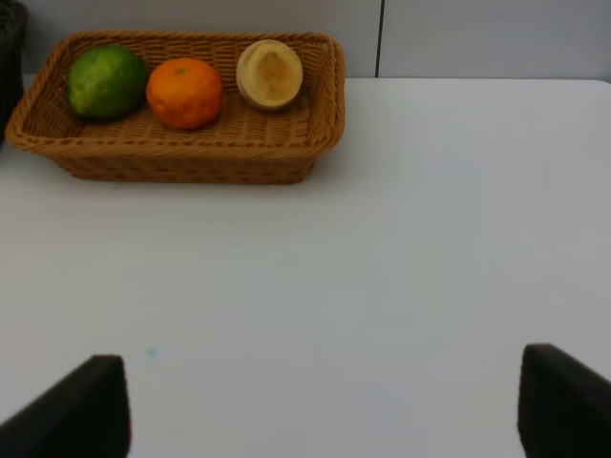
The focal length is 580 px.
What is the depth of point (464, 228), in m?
0.555
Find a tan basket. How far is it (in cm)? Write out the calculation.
Pixel: (192, 157)
Endpoints: (17, 105), (344, 109)
Size in the image = √((344 − 17)² + (109 − 105)²) = 327 px
Physical size ≈ 31.6 cm
Distance = focal length × physical size / size in the image = 580 × 31.6 / 327 = 56.0 cm
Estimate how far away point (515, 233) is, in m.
0.551
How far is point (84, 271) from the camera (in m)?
0.511
